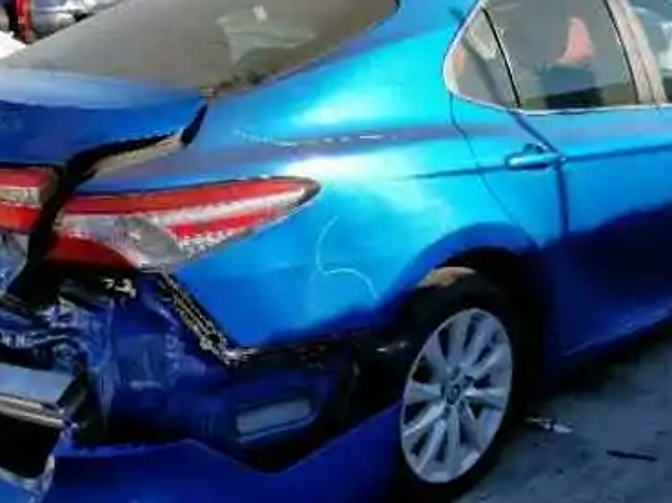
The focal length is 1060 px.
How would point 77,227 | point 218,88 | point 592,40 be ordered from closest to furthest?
1. point 77,227
2. point 218,88
3. point 592,40

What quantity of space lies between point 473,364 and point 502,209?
0.48 meters

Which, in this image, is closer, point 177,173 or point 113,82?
point 177,173

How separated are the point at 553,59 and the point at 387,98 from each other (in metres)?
0.89

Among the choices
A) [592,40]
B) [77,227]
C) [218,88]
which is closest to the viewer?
[77,227]

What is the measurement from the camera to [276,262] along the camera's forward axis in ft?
8.18

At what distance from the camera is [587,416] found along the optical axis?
3.84 metres

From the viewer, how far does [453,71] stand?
10.3 feet

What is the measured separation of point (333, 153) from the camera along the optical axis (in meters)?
2.68

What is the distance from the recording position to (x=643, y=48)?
3.96 m

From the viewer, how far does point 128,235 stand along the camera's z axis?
7.73 ft

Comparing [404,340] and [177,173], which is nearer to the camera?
[177,173]

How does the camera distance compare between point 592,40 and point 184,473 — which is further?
point 592,40

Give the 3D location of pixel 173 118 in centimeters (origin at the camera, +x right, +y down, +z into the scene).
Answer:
(-39, -32, 254)

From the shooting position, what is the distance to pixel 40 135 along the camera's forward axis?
2.42 meters

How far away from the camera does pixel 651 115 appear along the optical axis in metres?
3.88

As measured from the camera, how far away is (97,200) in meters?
2.36

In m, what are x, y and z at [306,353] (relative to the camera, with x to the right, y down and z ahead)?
(-0.07, 0.25, 2.59)

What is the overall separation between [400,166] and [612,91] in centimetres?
128

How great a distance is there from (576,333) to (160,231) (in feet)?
5.76

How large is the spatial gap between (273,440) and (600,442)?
5.01 ft

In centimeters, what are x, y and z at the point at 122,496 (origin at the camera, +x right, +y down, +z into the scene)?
(-48, 55, 240)

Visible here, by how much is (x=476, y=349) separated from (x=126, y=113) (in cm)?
133
